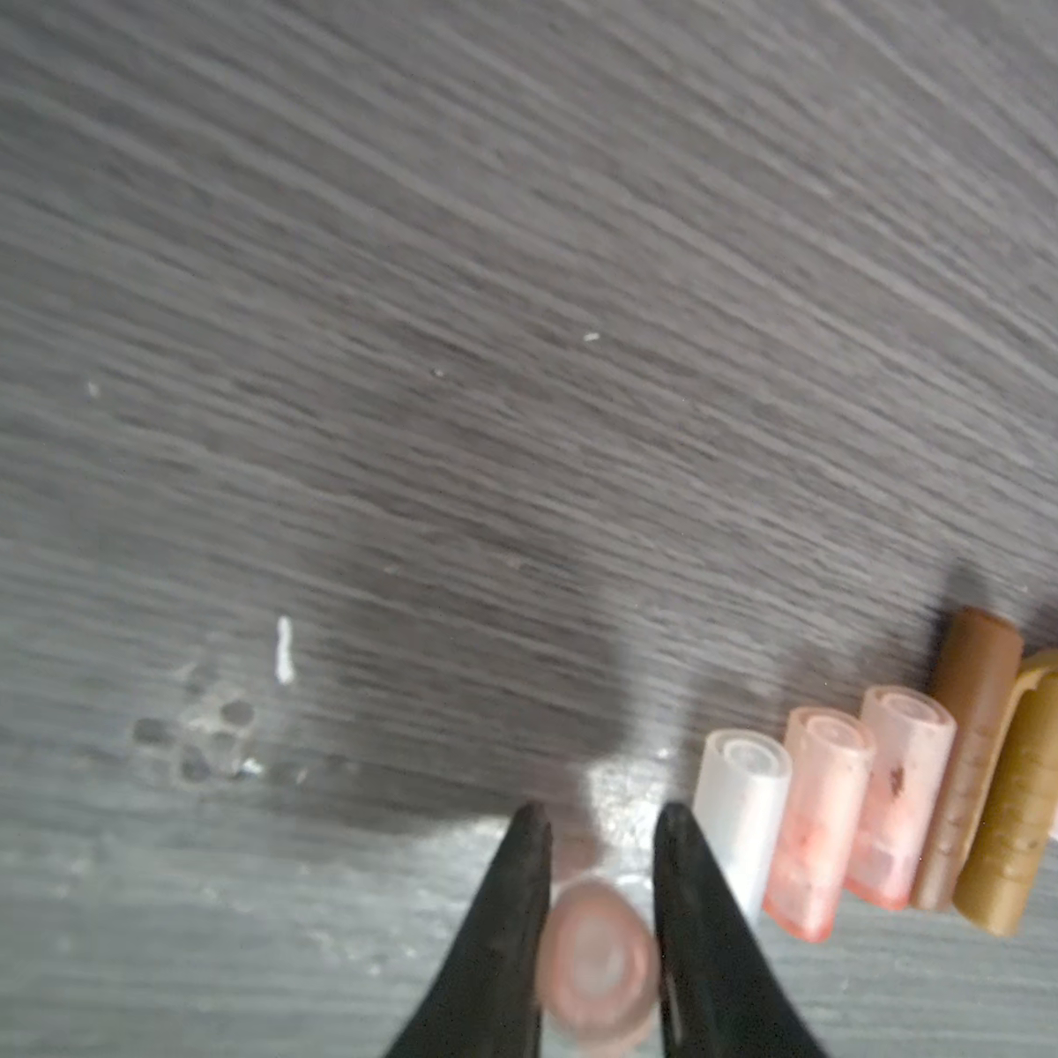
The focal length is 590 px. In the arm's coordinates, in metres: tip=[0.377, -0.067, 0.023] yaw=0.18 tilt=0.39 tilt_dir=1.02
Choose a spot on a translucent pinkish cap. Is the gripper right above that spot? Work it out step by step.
Translucent pinkish cap: at (904, 718)
Where the gripper would land: (594, 846)
Error right in the picture ≈ 0.058 m
Error up in the picture ≈ 0.012 m
Picture right, in the arm's axes = (cos(yaw), sin(yaw)) = (cos(0.18), sin(0.18)) = (0.984, 0.179)
Picture up, in the arm's axes = (-sin(yaw), cos(yaw)) = (-0.179, 0.984)
Move = error right × picture right + error up × picture up = 0.058 × (0.984, 0.179) + 0.012 × (-0.179, 0.984) = (0.055, 0.022) m
Target = tip + move = (0.377, -0.067) + (0.055, 0.022) = (0.432, -0.045) m
Distance to move = √(0.055² + 0.022²) = 0.059 m
Lined up (within 0.02 m)? 0.059 ≥ 0.02, so no
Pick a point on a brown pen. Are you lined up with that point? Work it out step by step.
Brown pen: at (1056, 674)
Where the gripper would land: (594, 846)
Error right in the picture ≈ 0.097 m
Error up in the picture ≈ 0.015 m
Picture right, in the arm's axes = (cos(yaw), sin(yaw)) = (cos(0.18), sin(0.18)) = (0.984, 0.179)
Picture up, in the arm's axes = (-sin(yaw), cos(yaw)) = (-0.179, 0.984)
Move = error right × picture right + error up × picture up = 0.097 × (0.984, 0.179) + 0.015 × (-0.179, 0.984) = (0.093, 0.032) m
Target = tip + move = (0.377, -0.067) + (0.093, 0.032) = (0.470, -0.035) m
Distance to move = √(0.093² + 0.032²) = 0.098 m
Lined up (within 0.02 m)? 0.098 ≥ 0.02, so no
